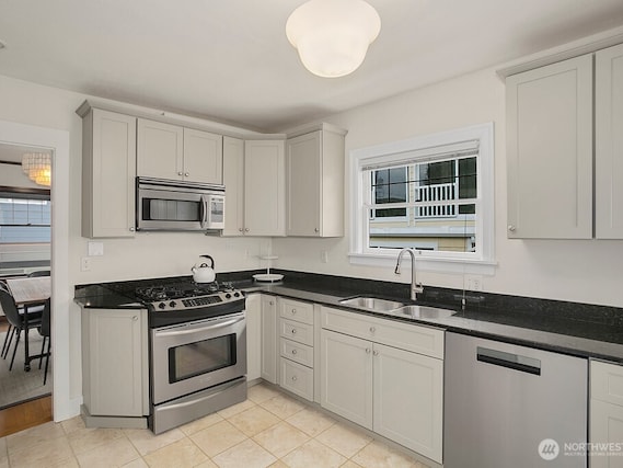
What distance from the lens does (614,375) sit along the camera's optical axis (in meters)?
1.60

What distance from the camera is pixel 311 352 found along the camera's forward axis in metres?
2.88

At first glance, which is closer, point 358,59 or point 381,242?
point 358,59

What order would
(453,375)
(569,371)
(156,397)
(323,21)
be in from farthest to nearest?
(156,397) → (453,375) → (569,371) → (323,21)

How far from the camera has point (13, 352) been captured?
383cm

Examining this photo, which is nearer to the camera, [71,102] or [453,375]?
[453,375]

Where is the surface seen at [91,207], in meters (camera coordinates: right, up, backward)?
(-1.63, 0.19, -2.63)

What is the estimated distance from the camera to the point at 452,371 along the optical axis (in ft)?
6.79

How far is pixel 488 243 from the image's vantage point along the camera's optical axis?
251 cm

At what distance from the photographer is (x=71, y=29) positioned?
6.39ft

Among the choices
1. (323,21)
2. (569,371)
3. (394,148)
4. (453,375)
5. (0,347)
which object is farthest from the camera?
(0,347)

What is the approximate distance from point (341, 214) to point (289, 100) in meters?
1.11

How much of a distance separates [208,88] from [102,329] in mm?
1968

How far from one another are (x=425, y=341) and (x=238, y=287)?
6.14 feet

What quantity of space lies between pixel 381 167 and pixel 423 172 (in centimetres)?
37

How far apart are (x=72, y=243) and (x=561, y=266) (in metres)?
3.39

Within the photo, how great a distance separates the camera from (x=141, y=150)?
285 centimetres

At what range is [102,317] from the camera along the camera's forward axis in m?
2.54

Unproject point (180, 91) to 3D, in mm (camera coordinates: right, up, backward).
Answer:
(-1055, 1140, -2878)

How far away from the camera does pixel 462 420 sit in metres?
2.04

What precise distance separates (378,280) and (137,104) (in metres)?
2.58

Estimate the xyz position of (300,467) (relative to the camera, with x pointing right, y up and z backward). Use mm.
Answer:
(-69, -1412, -2206)

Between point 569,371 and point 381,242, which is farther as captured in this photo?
point 381,242
